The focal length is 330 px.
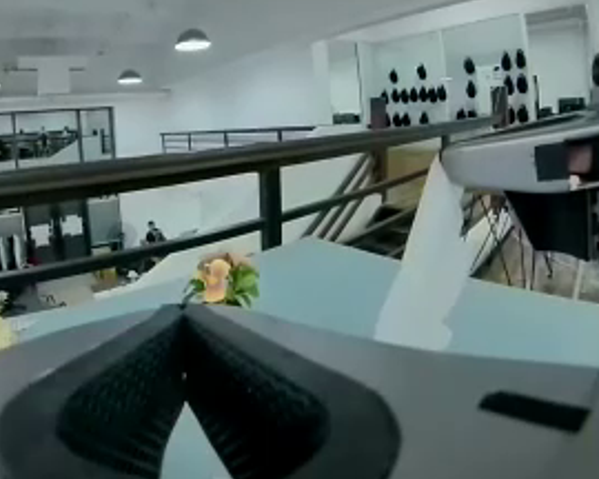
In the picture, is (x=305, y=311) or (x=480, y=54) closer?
(x=305, y=311)

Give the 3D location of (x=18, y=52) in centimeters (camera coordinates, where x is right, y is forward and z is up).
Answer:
(-454.3, 360.0, 293.9)

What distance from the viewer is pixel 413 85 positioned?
519.7 centimetres

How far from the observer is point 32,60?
12.509 ft

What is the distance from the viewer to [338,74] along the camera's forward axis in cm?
525.6

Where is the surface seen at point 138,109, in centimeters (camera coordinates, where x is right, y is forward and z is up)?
(-330.6, 610.8, 266.0)

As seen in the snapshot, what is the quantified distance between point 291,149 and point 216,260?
1.997 feet

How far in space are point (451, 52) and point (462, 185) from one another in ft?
17.914

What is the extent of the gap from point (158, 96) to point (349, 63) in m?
4.041

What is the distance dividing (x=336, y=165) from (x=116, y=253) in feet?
10.940

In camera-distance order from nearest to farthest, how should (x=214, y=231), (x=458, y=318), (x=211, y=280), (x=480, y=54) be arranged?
(x=211, y=280) → (x=458, y=318) → (x=214, y=231) → (x=480, y=54)

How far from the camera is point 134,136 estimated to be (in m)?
6.223

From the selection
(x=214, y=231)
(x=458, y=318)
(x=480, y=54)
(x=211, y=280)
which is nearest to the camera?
(x=211, y=280)

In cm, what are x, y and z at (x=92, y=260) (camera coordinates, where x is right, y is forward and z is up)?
(-45.4, 67.7, -7.2)

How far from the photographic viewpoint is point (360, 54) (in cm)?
520.7

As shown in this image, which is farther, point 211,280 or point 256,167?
point 256,167

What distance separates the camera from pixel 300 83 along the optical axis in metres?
4.673

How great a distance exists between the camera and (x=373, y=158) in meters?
4.155

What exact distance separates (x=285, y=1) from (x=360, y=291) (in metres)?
4.318

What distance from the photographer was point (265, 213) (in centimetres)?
101.9

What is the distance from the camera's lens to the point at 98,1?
3407 millimetres

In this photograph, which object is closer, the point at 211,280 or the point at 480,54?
the point at 211,280

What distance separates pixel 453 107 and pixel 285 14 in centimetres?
285.7
